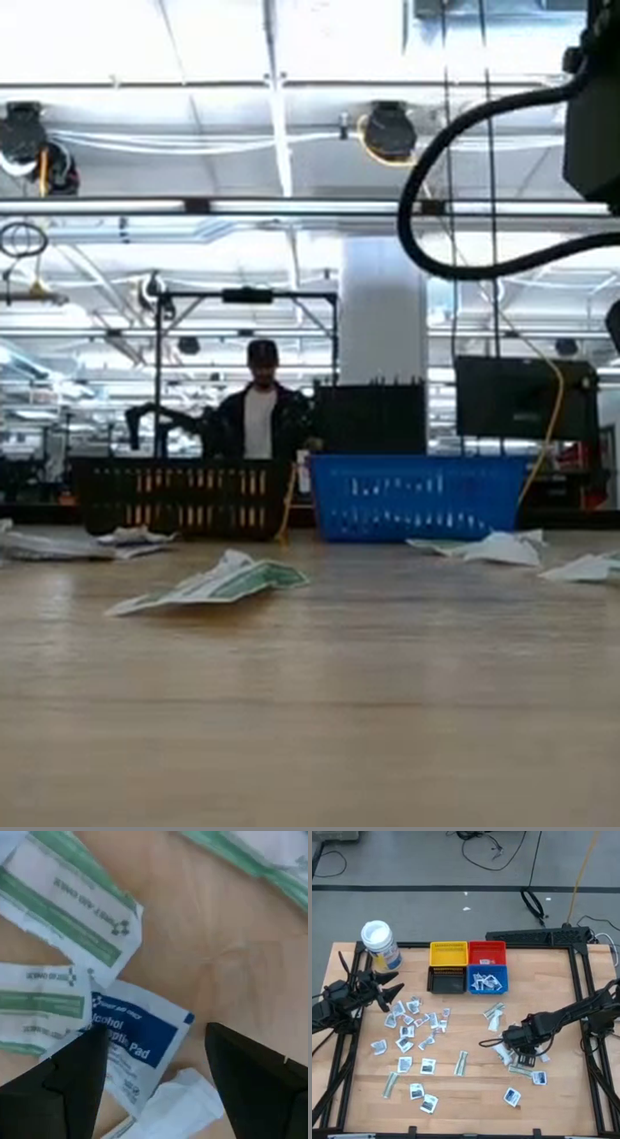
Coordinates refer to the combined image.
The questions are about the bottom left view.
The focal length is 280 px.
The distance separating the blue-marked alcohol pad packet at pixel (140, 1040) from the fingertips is 0.8 centimeters.
